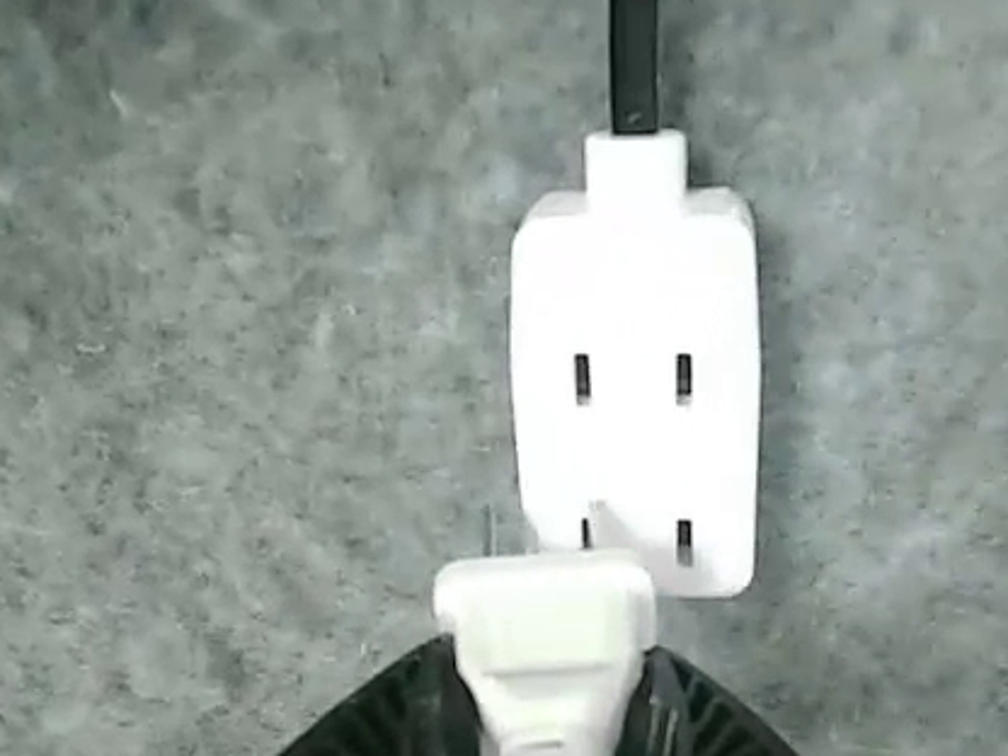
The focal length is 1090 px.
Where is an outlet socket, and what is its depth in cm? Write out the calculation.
Pixel: (638, 391)
Endpoints: (512, 363), (759, 363)
Size in pixels = 759 - 512 = 247 px
Actual size ~ 3.0 cm
Distance from the camera = focal length * actual size / size in pixels = 1090 * 3.0 / 247 = 13.2 cm
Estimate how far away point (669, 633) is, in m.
0.170
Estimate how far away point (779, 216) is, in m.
0.139
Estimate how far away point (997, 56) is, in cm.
12.7
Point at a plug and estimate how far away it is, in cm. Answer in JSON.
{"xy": [543, 619], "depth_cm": 12.3}
